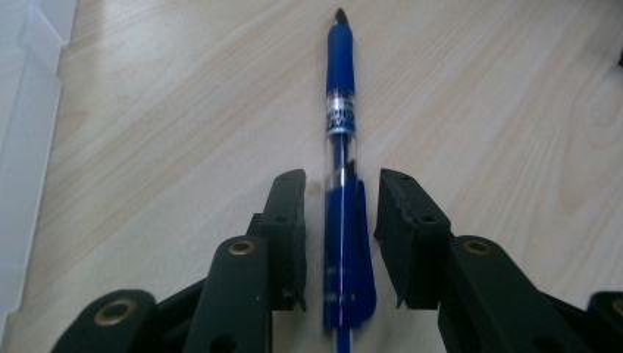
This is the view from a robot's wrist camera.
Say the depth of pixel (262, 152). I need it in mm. 124 millimeters
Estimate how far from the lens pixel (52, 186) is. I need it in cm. 11.1 centimeters
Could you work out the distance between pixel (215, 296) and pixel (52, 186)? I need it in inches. 3.7 inches
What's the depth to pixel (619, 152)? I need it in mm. 140 millimeters
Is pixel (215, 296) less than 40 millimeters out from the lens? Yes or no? no
